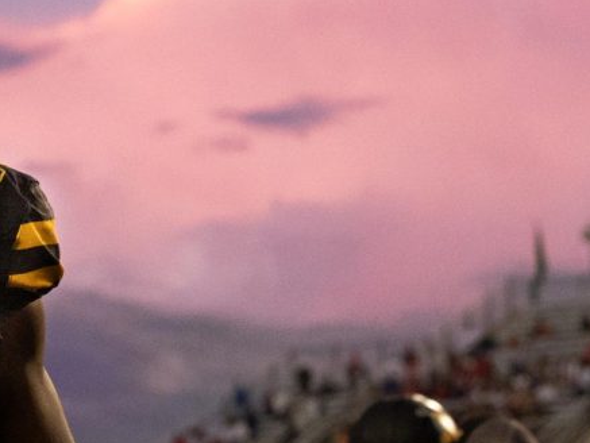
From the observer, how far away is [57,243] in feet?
9.92

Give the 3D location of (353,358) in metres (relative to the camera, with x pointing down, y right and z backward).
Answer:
(2.88, 1.22, -47.79)

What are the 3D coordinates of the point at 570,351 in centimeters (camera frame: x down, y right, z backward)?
(255, 537, -4483)

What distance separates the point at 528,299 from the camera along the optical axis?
166 feet

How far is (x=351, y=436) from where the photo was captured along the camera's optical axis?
6.87 metres

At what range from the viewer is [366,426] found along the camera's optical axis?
679 cm

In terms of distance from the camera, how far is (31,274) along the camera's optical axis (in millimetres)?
2967

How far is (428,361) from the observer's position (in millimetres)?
47516

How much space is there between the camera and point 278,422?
45125 mm

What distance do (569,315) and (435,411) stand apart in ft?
138

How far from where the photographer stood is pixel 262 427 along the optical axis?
45095 millimetres

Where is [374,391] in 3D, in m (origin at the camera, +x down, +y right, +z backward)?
(3.39, 1.58, -45.43)

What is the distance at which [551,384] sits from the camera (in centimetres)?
4204
